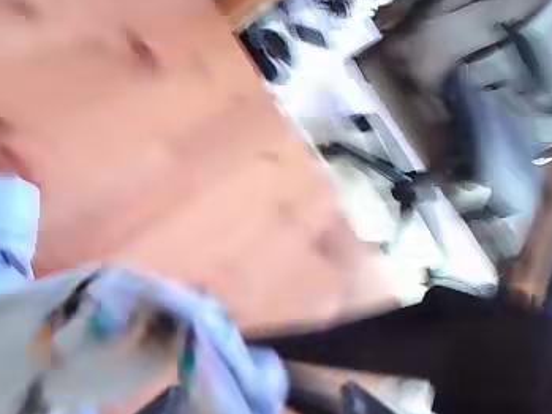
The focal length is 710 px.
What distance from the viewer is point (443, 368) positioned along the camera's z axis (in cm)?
19.2

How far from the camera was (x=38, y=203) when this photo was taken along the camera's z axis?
1.372 feet

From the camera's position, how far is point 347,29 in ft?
6.485

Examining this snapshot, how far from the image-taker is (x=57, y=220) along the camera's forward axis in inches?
16.68

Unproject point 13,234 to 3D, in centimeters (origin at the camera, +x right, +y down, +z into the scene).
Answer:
(-13.8, 1.4, 37.0)

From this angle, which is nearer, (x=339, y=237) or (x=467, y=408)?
(x=467, y=408)

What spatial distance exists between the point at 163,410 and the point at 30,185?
1.003 feet

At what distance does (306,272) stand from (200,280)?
0.460 feet

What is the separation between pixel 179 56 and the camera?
0.609 meters

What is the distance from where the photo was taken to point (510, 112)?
9.271 ft

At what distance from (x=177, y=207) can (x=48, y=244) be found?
0.126 m

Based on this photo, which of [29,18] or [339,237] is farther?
[339,237]

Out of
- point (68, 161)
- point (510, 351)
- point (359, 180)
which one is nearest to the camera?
point (510, 351)

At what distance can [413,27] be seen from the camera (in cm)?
318.9

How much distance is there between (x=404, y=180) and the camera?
2.973 metres

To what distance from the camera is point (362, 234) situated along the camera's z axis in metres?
0.729

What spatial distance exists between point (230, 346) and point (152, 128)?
1.250 ft

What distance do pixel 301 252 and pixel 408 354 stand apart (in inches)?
17.16

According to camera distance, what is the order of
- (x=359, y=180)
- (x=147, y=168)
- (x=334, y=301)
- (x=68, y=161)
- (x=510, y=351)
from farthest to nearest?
(x=359, y=180) → (x=334, y=301) → (x=147, y=168) → (x=68, y=161) → (x=510, y=351)

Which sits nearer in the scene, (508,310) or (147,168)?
(508,310)

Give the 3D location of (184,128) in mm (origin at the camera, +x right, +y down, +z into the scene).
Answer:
(-73, -62, 570)

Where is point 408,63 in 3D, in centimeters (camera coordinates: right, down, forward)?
(58.6, -63.1, 326.2)

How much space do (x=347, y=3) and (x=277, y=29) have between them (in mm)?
252
